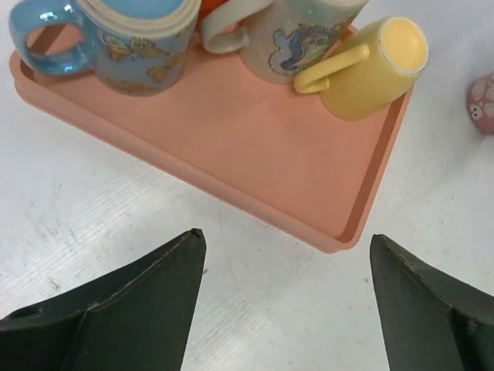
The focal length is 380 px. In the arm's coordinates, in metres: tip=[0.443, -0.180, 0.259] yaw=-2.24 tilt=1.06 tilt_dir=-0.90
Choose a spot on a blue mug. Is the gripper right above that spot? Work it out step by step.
Blue mug: pixel (126, 18)
Going straight down, the gripper lands at: (203, 243)
Gap right in the image ≈ -0.071 m
Gap up in the image ≈ 0.139 m
Image right, in the arm's axes = (cos(yaw), sin(yaw)) = (cos(-2.24), sin(-2.24)) = (-0.620, -0.784)
Image up, in the arm's axes = (-sin(yaw), cos(yaw)) = (0.784, -0.620)
Move = gap right × image right + gap up × image up = -0.071 × (-0.620, -0.784) + 0.139 × (0.784, -0.620) = (0.153, -0.031) m
New position = tip + move = (0.443, -0.180) + (0.153, -0.031) = (0.596, -0.211) m
Distance to move = √(0.153² + (-0.031)²) = 0.156 m
Lined up (within 0.02 m)? 0.156 ≥ 0.02, so no
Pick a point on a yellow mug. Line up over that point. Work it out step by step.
Yellow mug: pixel (373, 57)
Going straight down, the gripper lands at: (203, 243)
Gap right in the image ≈ 0.123 m
Gap up in the image ≈ 0.159 m
Image right, in the arm's axes = (cos(yaw), sin(yaw)) = (cos(-2.24), sin(-2.24)) = (-0.620, -0.784)
Image up, in the arm's axes = (-sin(yaw), cos(yaw)) = (0.784, -0.620)
Move = gap right × image right + gap up × image up = 0.123 × (-0.620, -0.784) + 0.159 × (0.784, -0.620) = (0.048, -0.195) m
New position = tip + move = (0.443, -0.180) + (0.048, -0.195) = (0.491, -0.375) m
Distance to move = √(0.048² + (-0.195)²) = 0.201 m
Lined up before the move (within 0.02 m)? 0.201 ≥ 0.02, so no
